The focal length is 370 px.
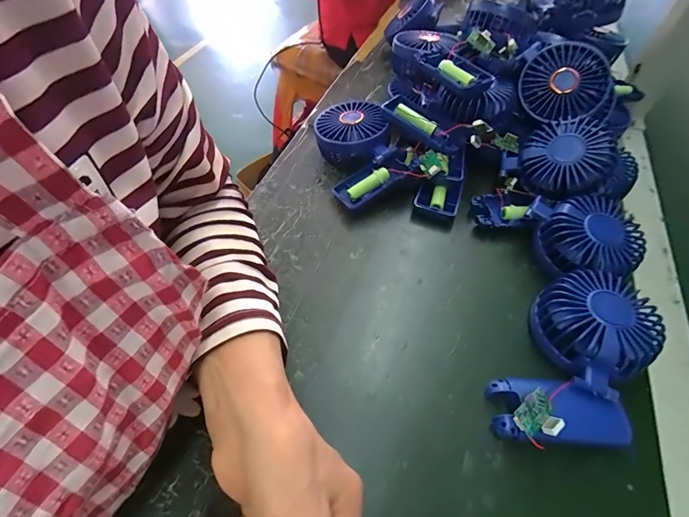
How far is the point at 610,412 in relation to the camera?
26.4 centimetres

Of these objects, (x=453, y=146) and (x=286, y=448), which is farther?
(x=453, y=146)

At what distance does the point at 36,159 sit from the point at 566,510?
0.34 m

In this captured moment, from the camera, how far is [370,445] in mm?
260

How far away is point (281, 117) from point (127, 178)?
1021 millimetres

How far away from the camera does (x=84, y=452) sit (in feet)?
0.51

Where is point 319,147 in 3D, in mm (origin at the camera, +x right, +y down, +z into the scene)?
(-30, -134, 447)

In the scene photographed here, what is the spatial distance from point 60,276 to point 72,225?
22mm

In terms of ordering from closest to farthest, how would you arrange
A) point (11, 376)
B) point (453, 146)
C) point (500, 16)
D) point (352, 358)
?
point (11, 376) → point (352, 358) → point (453, 146) → point (500, 16)

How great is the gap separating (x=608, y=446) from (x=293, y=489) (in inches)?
8.96

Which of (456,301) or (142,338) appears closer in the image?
(142,338)

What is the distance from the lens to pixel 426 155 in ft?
1.31

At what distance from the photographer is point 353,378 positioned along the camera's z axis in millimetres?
288

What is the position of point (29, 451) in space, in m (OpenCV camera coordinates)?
(-0.121, 0.074, 0.142)

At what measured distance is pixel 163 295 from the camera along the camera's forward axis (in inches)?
7.02

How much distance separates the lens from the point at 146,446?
19.1 centimetres

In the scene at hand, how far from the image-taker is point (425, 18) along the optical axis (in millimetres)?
557

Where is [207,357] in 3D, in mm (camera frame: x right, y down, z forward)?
(-84, 61, 226)

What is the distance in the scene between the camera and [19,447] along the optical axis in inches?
5.49

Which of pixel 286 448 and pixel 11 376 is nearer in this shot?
pixel 11 376

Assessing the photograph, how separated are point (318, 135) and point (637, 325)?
0.34 meters

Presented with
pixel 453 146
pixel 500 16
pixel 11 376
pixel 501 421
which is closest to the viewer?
pixel 11 376

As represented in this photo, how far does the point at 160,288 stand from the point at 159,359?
39 mm
